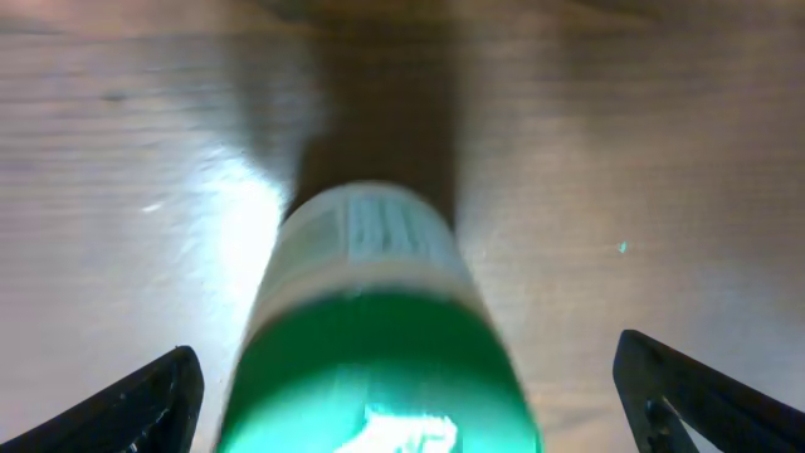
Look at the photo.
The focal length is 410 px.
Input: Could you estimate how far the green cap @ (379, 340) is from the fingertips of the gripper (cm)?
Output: 2.6 cm.
